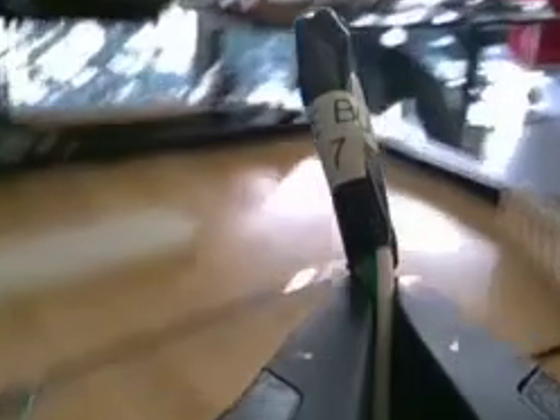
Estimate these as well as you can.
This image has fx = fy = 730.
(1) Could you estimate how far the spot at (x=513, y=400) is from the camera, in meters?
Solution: about 0.067 metres
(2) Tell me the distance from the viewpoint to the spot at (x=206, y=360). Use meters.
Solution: about 0.374 metres
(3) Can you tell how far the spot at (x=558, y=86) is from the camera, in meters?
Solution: about 3.876 metres
